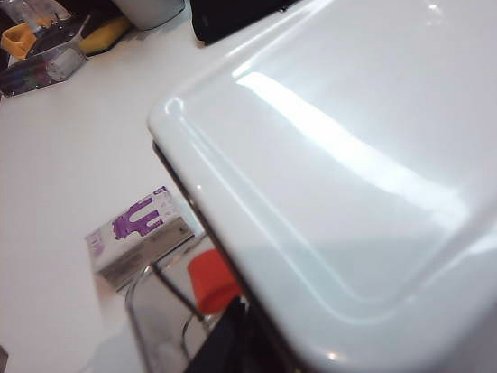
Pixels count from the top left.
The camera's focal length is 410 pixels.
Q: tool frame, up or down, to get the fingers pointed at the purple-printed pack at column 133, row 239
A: down
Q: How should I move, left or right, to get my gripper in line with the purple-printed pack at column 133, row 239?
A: left
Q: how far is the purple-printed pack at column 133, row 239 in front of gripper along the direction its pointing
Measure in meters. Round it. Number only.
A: 0.17
